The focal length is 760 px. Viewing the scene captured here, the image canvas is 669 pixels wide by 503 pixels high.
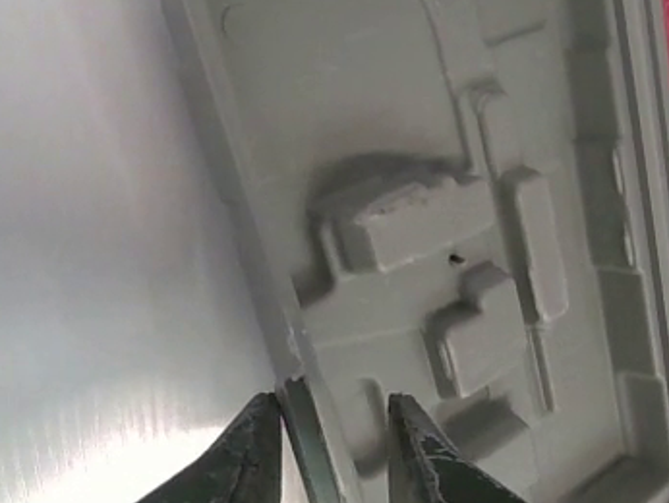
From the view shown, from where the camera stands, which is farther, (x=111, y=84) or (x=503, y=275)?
(x=503, y=275)

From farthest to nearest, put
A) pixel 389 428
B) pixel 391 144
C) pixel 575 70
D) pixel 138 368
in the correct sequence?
pixel 575 70 → pixel 391 144 → pixel 138 368 → pixel 389 428

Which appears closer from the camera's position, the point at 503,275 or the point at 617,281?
the point at 503,275

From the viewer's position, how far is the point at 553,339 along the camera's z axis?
221 millimetres

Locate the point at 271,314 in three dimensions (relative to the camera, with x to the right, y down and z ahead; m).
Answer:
(-0.014, 0.014, 0.163)

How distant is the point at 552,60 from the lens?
0.210 metres

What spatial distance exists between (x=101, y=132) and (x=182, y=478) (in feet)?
0.273

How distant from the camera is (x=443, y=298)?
0.192 meters

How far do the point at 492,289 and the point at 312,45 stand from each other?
74 millimetres

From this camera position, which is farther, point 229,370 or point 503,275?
point 503,275

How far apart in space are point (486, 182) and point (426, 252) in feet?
0.095

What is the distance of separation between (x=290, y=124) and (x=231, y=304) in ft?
0.141

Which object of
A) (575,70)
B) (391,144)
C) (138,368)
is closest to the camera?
(138,368)

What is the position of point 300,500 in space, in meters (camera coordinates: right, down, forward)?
(-0.009, 0.064, 0.188)

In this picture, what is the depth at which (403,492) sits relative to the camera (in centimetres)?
10.3

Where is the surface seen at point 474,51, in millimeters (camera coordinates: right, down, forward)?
(36, -51, 197)

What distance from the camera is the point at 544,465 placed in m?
0.227

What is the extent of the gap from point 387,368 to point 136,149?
79 mm

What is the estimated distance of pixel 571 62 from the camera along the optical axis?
0.694 ft

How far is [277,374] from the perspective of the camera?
0.585 ft

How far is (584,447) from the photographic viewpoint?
0.238 m

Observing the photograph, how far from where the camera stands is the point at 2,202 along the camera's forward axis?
146 millimetres

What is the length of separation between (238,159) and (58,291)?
46mm
